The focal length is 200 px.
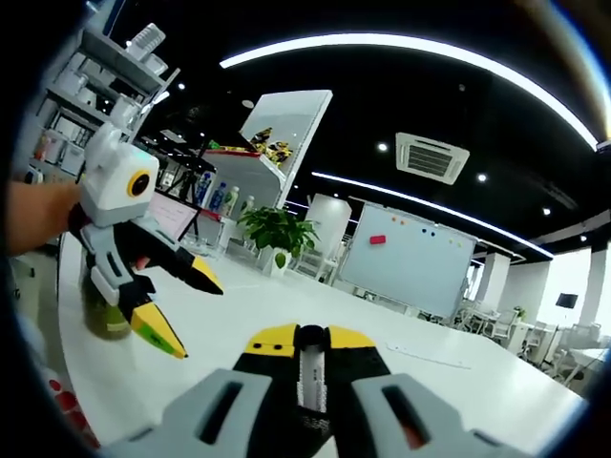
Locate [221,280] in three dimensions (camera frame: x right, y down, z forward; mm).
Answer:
(-285, 154, 550)

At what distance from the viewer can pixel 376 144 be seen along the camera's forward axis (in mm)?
3242

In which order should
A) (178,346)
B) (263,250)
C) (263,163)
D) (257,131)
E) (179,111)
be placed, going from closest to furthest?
(178,346) < (263,250) < (263,163) < (257,131) < (179,111)

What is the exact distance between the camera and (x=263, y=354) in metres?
0.07

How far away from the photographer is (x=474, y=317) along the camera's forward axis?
2.98 meters

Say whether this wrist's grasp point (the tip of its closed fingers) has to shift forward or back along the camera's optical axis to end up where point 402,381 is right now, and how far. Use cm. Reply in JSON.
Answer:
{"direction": "back", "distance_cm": 8.0}

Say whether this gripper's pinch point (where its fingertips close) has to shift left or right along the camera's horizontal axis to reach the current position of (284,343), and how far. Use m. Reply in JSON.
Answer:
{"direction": "left", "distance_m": 0.025}

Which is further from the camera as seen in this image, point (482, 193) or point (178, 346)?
point (482, 193)

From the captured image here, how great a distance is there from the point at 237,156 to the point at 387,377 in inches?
46.46

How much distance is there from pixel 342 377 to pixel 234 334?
316mm

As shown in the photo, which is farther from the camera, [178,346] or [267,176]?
[267,176]

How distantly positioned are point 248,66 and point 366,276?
3336 millimetres

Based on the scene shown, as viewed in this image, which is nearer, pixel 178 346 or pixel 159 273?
pixel 178 346

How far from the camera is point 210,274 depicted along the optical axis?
0.645 feet

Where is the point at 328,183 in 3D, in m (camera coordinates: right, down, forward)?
(0.357, -1.168, 5.067)

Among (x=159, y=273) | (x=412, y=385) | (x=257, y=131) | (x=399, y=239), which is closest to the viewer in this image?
(x=412, y=385)

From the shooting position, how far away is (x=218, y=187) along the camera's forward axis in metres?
1.30

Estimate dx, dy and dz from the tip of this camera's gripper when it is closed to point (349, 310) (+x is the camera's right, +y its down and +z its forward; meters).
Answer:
(0.127, 0.267, 0.617)

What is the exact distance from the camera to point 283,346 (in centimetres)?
7.6

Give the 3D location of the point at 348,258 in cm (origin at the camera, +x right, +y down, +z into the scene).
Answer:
(23.8, 20.3, 139.3)

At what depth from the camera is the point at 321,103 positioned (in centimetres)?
127.9

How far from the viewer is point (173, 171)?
17.497 feet

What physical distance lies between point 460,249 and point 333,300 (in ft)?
3.22

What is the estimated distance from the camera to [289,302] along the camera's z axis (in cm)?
60.4

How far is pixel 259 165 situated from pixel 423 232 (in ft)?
3.73

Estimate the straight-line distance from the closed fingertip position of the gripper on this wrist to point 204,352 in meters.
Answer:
0.22

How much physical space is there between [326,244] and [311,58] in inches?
170.43
